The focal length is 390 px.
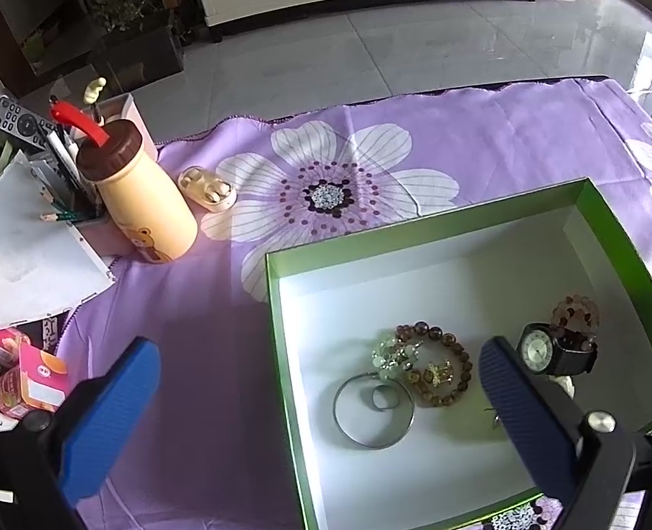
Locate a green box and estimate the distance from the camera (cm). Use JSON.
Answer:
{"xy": [447, 219], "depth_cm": 28.1}

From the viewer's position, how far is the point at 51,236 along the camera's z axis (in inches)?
12.83

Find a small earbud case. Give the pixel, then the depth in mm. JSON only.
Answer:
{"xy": [208, 192], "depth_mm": 395}

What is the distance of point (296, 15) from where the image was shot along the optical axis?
60.55 inches

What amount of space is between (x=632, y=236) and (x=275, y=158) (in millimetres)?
409

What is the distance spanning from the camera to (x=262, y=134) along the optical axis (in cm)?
46.1

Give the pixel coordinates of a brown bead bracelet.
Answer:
(433, 372)

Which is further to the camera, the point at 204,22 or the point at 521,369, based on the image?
the point at 204,22

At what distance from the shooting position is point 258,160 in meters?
0.438

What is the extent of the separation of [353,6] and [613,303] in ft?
5.767

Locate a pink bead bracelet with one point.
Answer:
(575, 309)

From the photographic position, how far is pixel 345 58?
1.330 meters

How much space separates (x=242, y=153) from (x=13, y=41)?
2.527 metres

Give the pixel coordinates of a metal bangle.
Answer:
(374, 410)

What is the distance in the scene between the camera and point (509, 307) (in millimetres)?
303

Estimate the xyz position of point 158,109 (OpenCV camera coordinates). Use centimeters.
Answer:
(-65.2, -59.0, 132.9)

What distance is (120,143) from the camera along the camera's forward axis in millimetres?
272

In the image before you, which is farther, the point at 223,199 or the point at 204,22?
the point at 204,22

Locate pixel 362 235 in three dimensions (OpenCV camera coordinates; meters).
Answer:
(0.026, -0.021, 0.277)

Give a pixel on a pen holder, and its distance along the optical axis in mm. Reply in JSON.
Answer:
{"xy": [69, 186], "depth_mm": 343}

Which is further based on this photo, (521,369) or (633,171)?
(633,171)

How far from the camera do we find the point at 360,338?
31.0 cm

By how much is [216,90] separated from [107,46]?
0.586 meters
